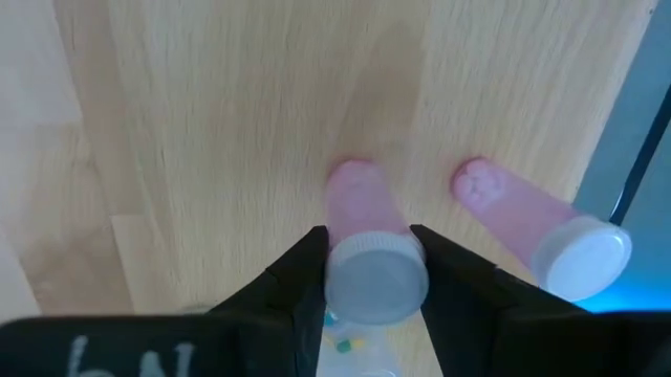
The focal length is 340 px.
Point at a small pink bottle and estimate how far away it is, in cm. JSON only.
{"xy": [571, 247], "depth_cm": 8.8}
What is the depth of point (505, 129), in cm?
14.1
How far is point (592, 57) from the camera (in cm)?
13.3
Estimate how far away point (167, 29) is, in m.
0.107
